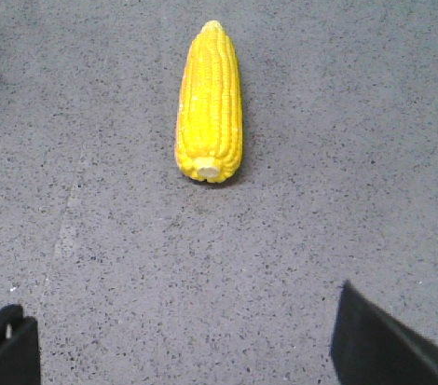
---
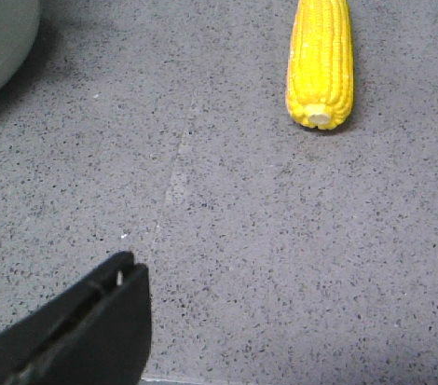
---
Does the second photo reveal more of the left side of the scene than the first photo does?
yes
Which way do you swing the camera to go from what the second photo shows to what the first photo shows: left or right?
right
